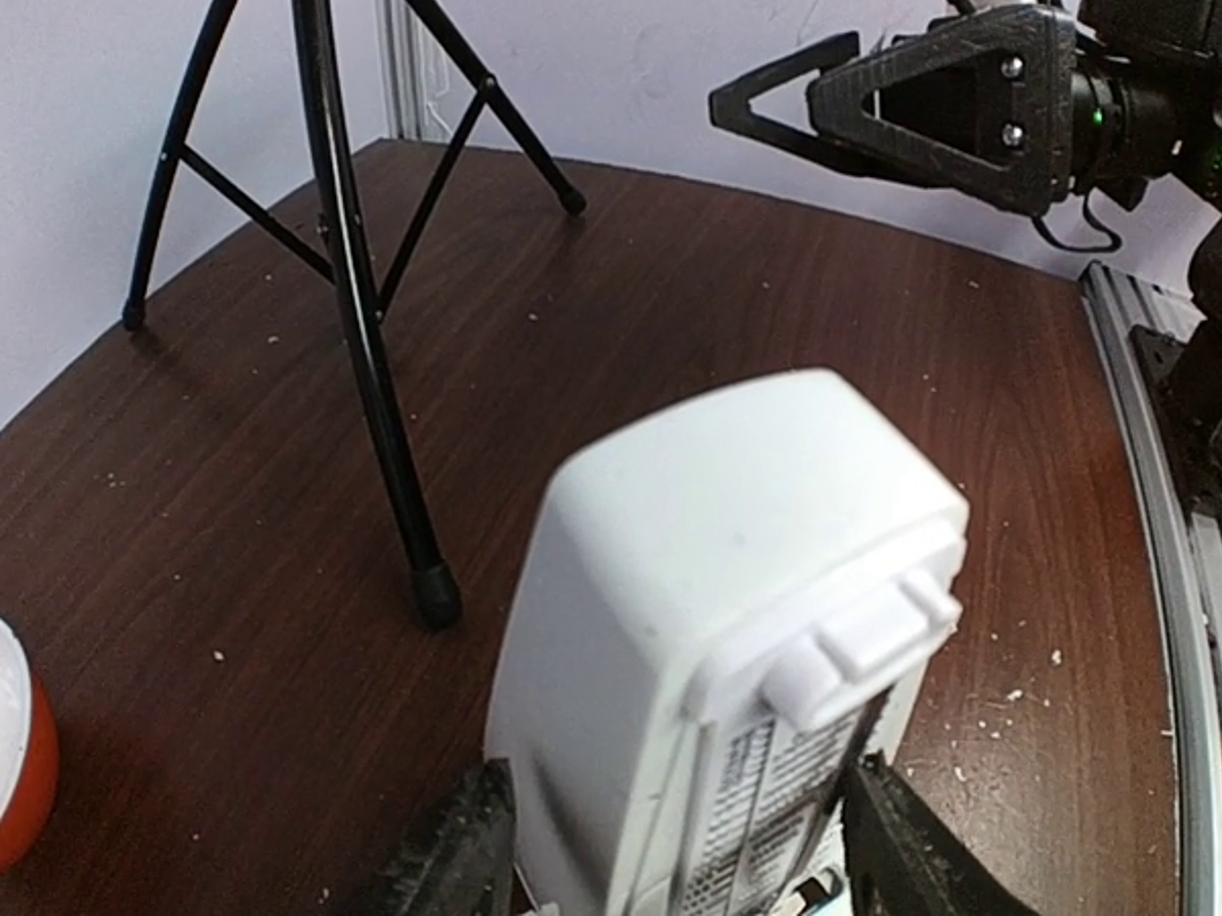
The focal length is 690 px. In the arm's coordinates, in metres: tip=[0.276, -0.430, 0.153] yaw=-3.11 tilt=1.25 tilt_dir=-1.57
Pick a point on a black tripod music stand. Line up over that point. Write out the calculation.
Black tripod music stand: pixel (347, 262)
Where the gripper would land: (678, 797)
Gap right in the picture: about -0.120 m
Gap up in the picture: about 0.179 m
Picture right, in the arm's axes = (cos(yaw), sin(yaw)) = (cos(-3.11), sin(-3.11)) = (-1.000, -0.032)
Picture up, in the arm's axes = (-sin(yaw), cos(yaw)) = (0.032, -1.000)
Move = gap right * picture right + gap up * picture up = -0.120 * (-1.000, -0.032) + 0.179 * (0.032, -1.000) = (0.126, -0.175) m
New position = tip + move = (0.276, -0.430) + (0.126, -0.175) = (0.402, -0.605) m
Distance to move = sqrt(0.126^2 + (-0.175)^2) = 0.216 m
Lined up already (within 0.02 m)? 0.216 >= 0.02, so no
